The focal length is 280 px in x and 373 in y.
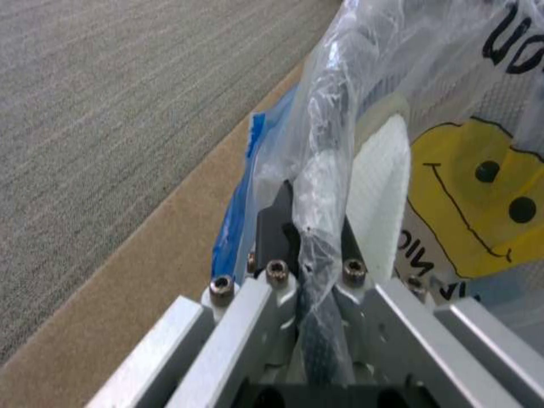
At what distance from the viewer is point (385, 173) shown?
0.148m

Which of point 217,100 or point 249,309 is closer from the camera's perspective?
point 249,309

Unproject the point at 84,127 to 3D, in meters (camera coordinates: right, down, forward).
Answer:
(-0.404, -0.130, 0.595)

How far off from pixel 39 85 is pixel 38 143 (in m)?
0.164

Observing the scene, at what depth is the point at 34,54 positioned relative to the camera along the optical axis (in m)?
0.694

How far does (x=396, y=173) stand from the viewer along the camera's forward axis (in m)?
0.147

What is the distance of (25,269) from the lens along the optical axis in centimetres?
42.5

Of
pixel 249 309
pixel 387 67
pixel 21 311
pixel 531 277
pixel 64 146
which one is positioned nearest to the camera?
pixel 249 309

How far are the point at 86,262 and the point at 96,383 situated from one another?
0.501 ft

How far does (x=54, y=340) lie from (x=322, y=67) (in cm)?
45.0

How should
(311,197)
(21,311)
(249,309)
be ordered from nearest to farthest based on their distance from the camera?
(249,309) → (311,197) → (21,311)

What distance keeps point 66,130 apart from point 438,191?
685 millimetres

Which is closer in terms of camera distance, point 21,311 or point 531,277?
point 531,277

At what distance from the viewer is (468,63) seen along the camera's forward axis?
0.156m

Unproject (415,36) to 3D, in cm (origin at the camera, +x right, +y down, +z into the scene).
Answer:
(7.6, -6.8, 14.4)

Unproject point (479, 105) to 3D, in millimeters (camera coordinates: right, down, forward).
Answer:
(130, -48, 170)

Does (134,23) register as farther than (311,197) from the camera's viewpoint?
Yes

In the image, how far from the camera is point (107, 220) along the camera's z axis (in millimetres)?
488

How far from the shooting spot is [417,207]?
0.729 feet

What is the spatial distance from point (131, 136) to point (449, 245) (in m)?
0.603

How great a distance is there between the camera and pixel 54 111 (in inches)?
23.80

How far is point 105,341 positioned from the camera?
0.387 meters

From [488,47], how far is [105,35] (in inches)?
36.53
